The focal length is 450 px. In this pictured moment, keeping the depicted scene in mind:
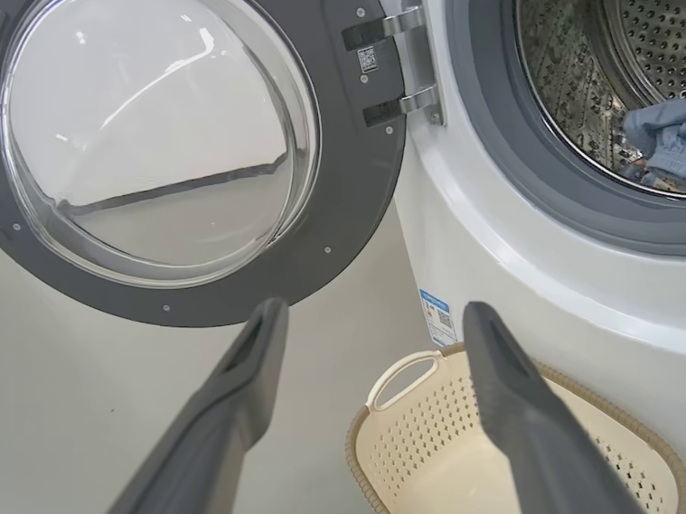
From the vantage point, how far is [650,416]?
37.6 centimetres

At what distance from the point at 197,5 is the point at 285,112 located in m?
0.10

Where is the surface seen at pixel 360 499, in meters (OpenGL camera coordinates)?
(0.021, -0.299, -0.552)

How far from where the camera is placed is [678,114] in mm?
333

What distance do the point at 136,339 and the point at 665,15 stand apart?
1.06 meters

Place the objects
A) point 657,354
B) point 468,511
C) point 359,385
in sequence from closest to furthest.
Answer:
point 657,354, point 468,511, point 359,385

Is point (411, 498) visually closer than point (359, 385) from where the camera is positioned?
Yes

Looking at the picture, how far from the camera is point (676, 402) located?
0.34 meters

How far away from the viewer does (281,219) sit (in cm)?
43.3

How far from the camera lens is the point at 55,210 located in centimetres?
39.4

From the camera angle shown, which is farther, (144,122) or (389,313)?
(389,313)

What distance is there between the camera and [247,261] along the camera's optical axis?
1.473 feet

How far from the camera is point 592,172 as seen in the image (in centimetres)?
39.0

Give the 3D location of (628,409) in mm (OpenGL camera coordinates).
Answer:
(260, -140, -393)

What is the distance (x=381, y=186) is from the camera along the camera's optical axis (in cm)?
43.9

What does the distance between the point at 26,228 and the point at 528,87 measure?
1.603 ft

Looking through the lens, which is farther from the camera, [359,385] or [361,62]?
[359,385]

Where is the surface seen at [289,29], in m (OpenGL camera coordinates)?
(-0.044, 0.188, -0.357)

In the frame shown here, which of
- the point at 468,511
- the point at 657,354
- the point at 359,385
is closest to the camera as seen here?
the point at 657,354

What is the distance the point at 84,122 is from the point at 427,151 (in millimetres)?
311

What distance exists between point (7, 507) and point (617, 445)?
82.9 centimetres

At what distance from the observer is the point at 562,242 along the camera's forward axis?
15.00 inches

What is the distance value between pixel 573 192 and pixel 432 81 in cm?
15.9
